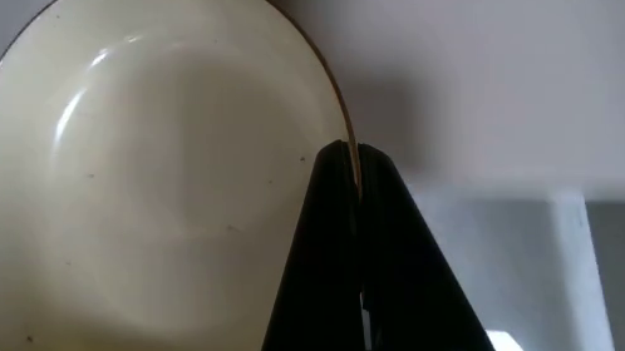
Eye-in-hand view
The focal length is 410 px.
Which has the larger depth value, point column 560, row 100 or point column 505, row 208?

Checking point column 560, row 100 against point column 505, row 208, the farther from the camera turns out to be point column 505, row 208.

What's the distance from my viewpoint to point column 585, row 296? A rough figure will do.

The estimated depth of point column 585, row 296 from the camera is 0.52 m.

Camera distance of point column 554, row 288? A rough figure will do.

The camera is separated from point column 554, row 288 by 0.52 m.

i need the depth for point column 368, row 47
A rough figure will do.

The distance between the camera and point column 368, row 47 comes out to 0.44 m.

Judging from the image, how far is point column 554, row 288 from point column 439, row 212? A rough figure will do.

A string stretched from point column 554, row 288 to point column 439, row 212 would measure 0.17 m.

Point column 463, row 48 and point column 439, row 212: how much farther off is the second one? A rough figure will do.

Along the optical axis, point column 439, row 212 is offset behind point column 463, row 48 by 0.13 m.

